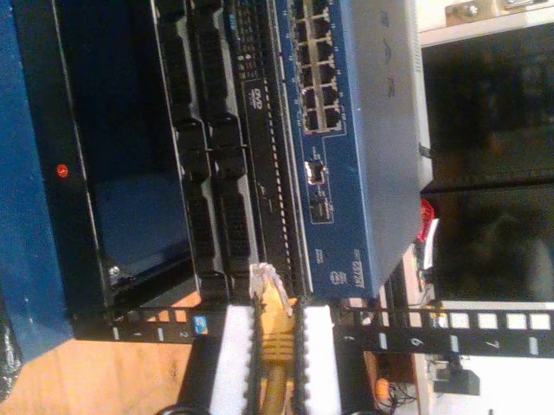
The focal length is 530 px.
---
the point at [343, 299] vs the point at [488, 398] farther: the point at [488, 398]
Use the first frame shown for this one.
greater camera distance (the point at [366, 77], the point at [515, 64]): the point at [515, 64]
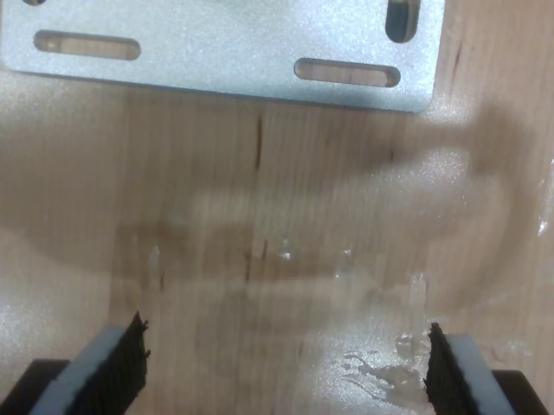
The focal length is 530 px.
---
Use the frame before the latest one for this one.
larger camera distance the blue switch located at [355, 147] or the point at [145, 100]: the point at [145, 100]
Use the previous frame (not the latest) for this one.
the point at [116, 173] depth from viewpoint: 19.0 inches
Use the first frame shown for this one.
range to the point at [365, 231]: 13.8 inches
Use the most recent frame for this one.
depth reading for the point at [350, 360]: 7.3 inches
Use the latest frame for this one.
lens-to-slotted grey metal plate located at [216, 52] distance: 6.4 inches
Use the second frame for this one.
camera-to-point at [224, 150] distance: 6.8 inches
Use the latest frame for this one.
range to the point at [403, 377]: 7.3 inches
